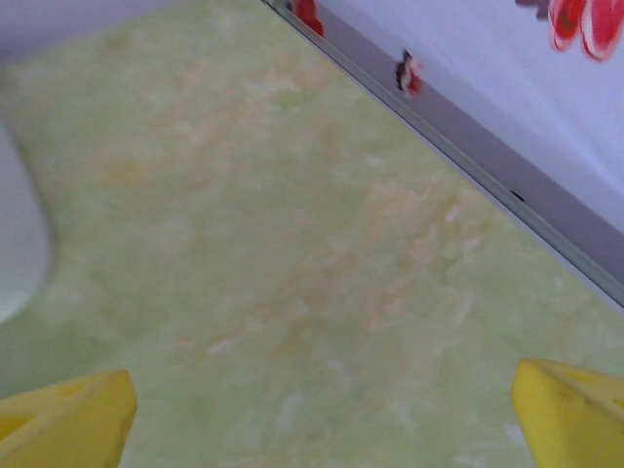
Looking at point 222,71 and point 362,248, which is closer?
point 362,248

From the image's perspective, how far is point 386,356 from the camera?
0.220 meters

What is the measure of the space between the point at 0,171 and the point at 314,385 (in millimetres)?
277

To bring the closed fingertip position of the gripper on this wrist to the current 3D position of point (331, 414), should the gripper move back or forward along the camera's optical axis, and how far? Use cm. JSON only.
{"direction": "forward", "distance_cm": 11.1}

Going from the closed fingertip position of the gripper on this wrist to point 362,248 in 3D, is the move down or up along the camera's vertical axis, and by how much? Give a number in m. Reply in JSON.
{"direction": "up", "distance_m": 0.027}

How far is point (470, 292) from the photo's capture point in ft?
0.786

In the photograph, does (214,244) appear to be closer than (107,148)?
Yes

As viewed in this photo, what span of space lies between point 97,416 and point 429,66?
1.196 feet

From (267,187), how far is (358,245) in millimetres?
82

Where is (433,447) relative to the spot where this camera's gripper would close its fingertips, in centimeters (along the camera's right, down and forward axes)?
(6.0, 7.4, 10.3)

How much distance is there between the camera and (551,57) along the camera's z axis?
10.05 inches

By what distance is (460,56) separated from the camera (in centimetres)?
31.4

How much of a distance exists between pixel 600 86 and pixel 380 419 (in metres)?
0.246

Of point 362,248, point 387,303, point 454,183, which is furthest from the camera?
point 454,183

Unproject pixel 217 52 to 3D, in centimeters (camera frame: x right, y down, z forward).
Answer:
(-9.5, -17.9, 37.0)

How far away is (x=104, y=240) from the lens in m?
0.262

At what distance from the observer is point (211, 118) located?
0.322 metres

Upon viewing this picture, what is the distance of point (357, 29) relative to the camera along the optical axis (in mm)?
403

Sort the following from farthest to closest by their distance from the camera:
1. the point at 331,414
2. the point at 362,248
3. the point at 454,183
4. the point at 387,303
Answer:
the point at 454,183 > the point at 362,248 > the point at 387,303 > the point at 331,414

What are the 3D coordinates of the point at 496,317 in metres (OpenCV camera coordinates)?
(0.111, 0.051, 0.231)

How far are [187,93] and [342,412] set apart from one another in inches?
11.47

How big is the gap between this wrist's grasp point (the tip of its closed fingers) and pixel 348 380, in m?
0.130

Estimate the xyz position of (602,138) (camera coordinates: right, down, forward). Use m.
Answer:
(0.196, -0.065, 0.256)

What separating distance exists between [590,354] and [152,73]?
0.406 metres

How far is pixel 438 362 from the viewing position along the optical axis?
218mm

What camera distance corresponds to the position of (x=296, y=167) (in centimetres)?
29.4

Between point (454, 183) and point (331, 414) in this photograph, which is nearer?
point (331, 414)
